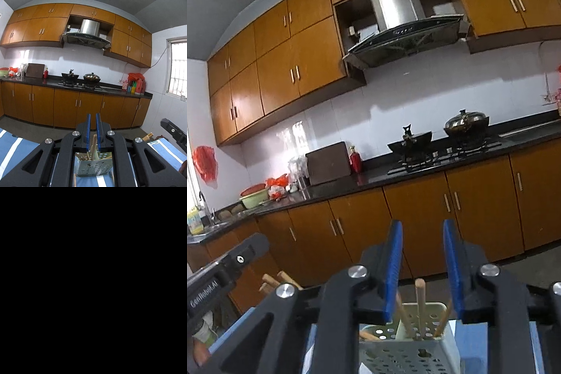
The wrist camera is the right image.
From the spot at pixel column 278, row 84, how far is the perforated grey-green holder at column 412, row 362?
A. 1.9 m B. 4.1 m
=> A
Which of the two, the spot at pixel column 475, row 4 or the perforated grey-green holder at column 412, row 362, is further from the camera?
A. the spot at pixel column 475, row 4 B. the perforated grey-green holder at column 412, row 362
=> A
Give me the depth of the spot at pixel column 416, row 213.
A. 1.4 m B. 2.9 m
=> A
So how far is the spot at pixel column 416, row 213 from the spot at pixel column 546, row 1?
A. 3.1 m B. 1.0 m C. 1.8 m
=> C
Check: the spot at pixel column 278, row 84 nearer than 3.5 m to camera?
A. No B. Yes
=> B
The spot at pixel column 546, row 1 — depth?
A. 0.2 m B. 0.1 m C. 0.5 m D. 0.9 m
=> D
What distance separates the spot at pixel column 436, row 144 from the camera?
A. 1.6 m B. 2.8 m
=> A
